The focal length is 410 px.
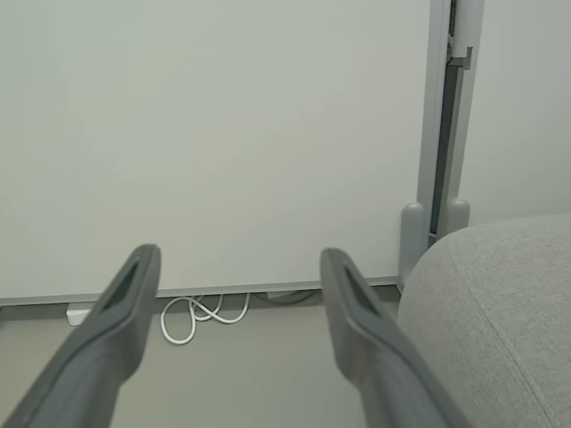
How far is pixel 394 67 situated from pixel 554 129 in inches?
11.63

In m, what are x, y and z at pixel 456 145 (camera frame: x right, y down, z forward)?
(0.290, -0.117, 0.734)

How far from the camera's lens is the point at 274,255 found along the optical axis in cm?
82.1

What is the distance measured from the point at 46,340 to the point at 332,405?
2.079ft

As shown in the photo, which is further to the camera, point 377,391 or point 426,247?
point 426,247

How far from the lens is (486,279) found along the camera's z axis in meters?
0.39

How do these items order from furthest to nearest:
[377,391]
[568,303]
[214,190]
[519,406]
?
[214,190] > [568,303] > [519,406] > [377,391]

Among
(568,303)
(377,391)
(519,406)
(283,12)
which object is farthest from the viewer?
(283,12)

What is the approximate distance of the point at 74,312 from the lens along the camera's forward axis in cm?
87.9

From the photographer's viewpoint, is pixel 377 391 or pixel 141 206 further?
pixel 141 206

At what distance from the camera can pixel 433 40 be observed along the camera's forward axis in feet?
2.17

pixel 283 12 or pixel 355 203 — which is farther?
pixel 355 203

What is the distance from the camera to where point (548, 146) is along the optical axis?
738 mm

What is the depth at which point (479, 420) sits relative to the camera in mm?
299

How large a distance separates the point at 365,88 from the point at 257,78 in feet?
0.58

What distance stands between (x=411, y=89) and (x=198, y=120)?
0.36 meters

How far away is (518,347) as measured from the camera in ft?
1.01

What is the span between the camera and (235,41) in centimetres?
65.2

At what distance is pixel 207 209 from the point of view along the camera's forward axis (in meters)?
0.78

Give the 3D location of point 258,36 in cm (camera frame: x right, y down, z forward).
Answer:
(-4.4, -27.7, 65.2)

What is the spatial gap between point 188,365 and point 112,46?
1.917 ft

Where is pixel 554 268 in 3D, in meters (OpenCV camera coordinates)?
(0.232, 0.048, 0.369)

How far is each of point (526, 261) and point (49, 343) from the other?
0.89m
